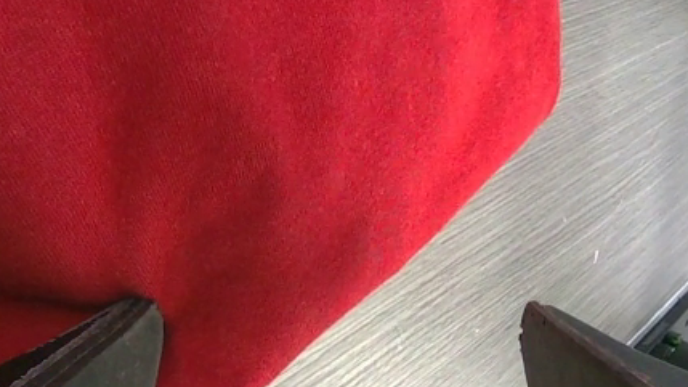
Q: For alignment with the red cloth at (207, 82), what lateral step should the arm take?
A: Left: 2.4 centimeters
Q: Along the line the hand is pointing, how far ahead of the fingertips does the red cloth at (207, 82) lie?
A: Approximately 1.8 centimeters
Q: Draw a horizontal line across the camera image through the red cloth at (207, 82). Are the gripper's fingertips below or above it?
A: Below
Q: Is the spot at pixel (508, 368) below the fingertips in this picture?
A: Yes
